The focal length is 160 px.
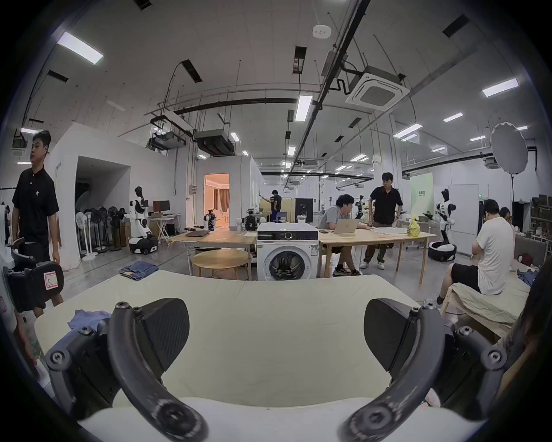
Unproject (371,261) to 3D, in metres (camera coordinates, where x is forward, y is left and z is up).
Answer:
(2.874, -1.910, -0.800)

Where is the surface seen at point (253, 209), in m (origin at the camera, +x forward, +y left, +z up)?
(3.035, 0.417, 0.218)

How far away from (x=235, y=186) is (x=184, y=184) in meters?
2.02

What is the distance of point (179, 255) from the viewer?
3232mm

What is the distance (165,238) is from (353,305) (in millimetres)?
4939

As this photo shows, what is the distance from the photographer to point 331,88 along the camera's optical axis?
256.1 cm

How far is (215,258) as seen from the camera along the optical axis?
1.91 metres

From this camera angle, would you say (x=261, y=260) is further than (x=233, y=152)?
No

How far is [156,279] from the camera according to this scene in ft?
2.95

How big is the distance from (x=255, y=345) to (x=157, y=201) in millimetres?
5586

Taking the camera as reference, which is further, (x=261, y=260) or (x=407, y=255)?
(x=407, y=255)

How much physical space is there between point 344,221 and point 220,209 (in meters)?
5.60

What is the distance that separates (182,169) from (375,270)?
21.914 ft

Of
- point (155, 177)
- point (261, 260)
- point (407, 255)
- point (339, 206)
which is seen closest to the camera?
point (261, 260)

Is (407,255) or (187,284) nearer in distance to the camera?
(187,284)

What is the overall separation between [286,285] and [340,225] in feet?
3.66

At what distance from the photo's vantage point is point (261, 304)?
0.78 m

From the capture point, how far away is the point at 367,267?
8.438ft

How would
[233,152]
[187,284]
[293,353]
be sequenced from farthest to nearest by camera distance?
[233,152]
[187,284]
[293,353]

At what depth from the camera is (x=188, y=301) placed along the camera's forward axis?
2.401 ft

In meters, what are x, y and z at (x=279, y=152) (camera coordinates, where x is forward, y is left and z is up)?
(7.595, -0.149, 3.388)

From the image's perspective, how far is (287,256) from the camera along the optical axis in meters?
1.55

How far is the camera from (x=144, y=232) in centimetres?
292.6
